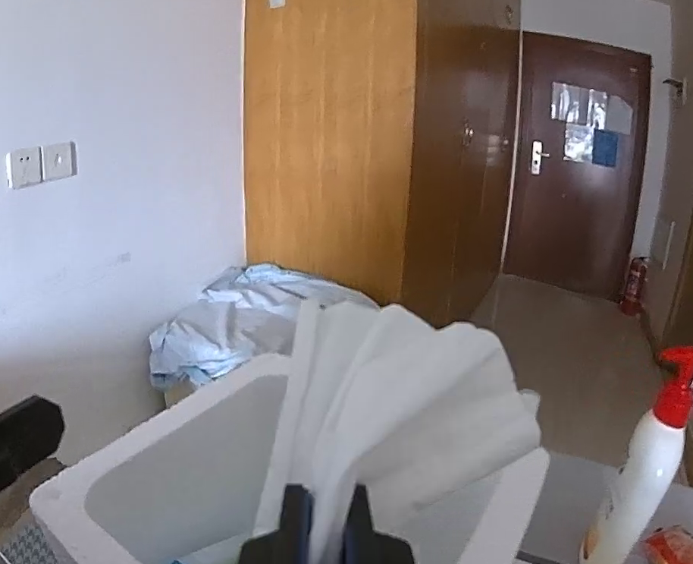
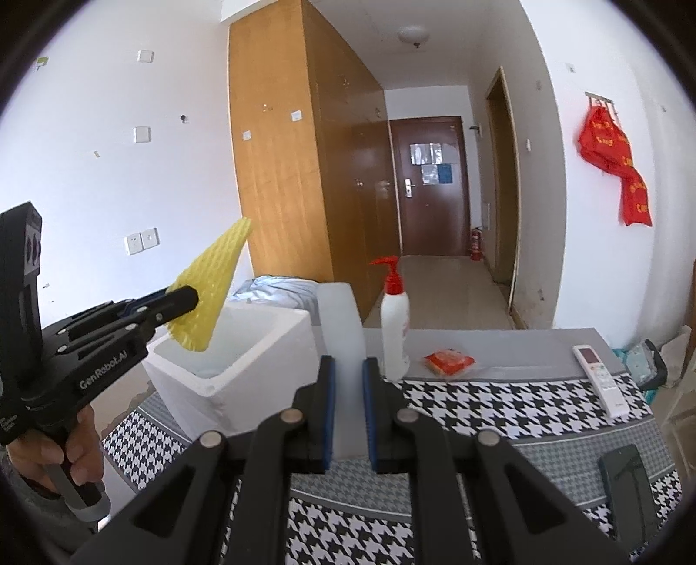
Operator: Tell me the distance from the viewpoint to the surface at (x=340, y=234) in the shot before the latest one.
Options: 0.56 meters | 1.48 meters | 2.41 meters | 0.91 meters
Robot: 1.48 meters
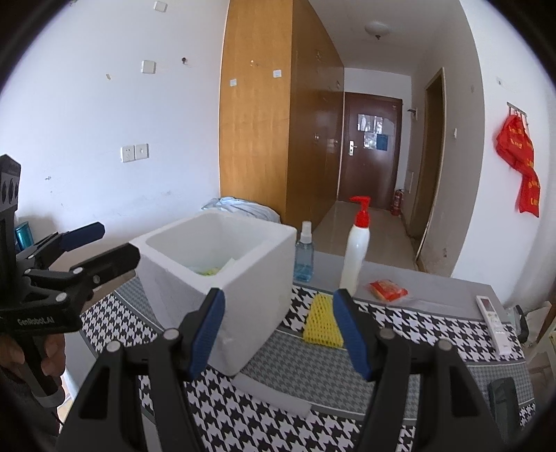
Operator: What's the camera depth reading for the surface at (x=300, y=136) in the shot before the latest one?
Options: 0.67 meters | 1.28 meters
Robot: 1.28 meters
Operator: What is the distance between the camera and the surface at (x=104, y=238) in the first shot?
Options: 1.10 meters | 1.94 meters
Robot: 1.10 meters
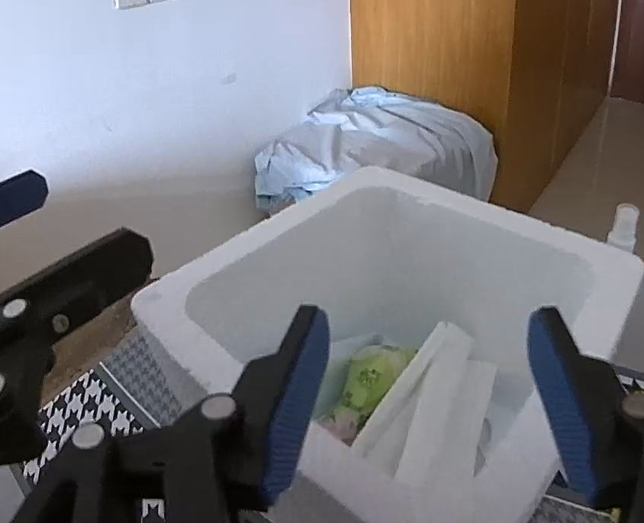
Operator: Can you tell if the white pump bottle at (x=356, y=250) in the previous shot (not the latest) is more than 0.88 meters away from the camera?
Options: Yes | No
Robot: No
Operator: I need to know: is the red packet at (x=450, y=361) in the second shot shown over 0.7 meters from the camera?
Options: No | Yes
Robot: No
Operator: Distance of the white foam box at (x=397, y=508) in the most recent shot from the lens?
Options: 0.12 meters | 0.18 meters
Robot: 0.12 meters
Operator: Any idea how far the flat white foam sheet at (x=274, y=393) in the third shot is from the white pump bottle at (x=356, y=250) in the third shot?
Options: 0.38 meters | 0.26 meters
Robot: 0.26 meters
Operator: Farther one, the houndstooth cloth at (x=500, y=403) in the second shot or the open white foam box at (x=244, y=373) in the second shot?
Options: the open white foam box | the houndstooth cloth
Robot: the houndstooth cloth
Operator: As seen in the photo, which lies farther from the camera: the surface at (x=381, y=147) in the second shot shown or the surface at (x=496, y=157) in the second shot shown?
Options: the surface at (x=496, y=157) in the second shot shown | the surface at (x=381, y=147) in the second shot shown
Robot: the surface at (x=381, y=147) in the second shot shown
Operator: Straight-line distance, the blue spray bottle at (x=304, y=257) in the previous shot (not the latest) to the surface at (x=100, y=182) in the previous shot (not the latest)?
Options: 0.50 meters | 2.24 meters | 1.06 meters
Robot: 1.06 meters
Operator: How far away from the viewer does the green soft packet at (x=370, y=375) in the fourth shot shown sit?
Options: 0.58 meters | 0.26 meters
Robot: 0.26 meters
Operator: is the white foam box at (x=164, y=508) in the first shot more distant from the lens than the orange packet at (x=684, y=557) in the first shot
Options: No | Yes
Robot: No
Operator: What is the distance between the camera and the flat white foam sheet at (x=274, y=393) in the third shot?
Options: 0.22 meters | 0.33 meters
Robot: 0.22 meters
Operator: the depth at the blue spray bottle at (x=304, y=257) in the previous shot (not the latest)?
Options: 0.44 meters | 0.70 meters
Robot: 0.44 meters
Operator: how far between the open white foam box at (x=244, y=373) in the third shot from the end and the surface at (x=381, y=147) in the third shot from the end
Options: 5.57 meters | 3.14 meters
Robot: 3.14 meters
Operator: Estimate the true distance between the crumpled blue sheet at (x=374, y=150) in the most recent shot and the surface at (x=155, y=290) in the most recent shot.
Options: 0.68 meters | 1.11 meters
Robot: 1.11 meters
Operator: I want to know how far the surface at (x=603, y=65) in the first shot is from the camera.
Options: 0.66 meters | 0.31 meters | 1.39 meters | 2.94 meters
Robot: 2.94 meters
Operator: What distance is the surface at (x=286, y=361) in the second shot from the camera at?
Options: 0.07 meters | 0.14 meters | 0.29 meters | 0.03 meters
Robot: 0.29 meters
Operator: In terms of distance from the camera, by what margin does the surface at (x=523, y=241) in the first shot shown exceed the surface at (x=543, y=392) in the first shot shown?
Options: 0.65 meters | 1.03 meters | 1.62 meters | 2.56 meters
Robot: 1.62 meters
